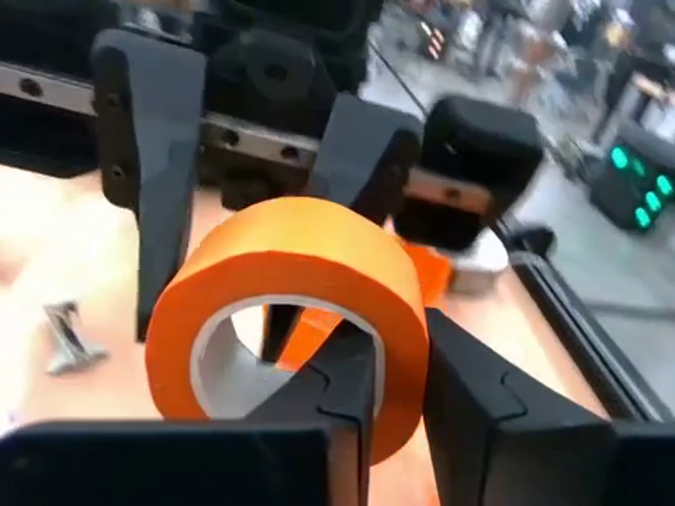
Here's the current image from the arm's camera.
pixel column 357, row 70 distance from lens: 16cm
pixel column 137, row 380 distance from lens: 31cm
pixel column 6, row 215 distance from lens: 42cm
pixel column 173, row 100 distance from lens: 13cm
